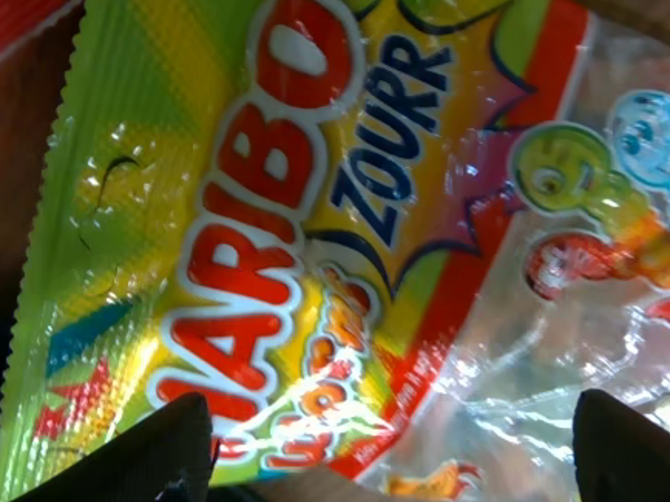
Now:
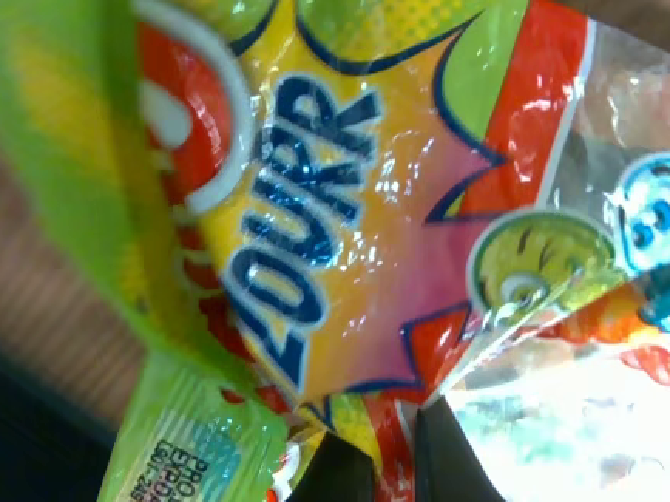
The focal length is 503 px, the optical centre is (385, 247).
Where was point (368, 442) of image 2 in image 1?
moved
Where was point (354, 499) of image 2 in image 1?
on the gripper
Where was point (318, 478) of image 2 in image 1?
on the gripper
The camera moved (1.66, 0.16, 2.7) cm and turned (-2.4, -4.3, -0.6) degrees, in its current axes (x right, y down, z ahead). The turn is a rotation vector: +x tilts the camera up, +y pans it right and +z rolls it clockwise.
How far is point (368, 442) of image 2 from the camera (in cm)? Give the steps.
In image 1: it moved, so can't triangulate
Depth ≈ 7.5 cm
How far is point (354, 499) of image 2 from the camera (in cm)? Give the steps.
In image 1: it moves with the camera, so can't triangulate
Depth ≈ 6.2 cm
